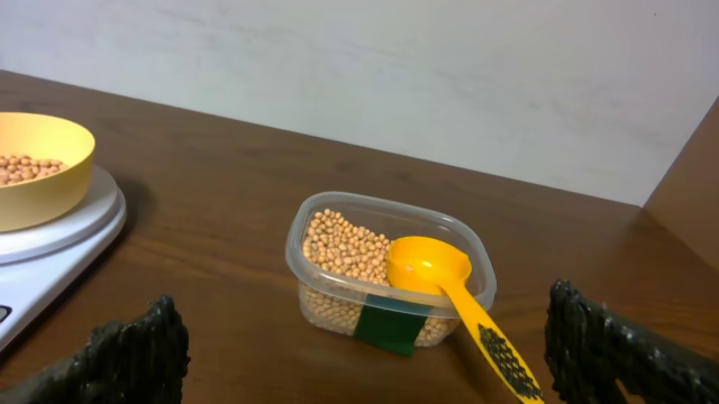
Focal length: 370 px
### How far does the camera sit from pixel <78, 103>? Report lengths in meters. Reply in plain English.
The camera sees pixel <78, 103> at a depth of 0.532 metres.

### depth of pixel <336, 303>
Report lengths in meters. Reply in plain English.
Looking through the camera, pixel <336, 303> is about 0.261 metres away.

### Relative to the camera, is pixel <675, 258> nearer than pixel <114, 266>? (yes/no)
no

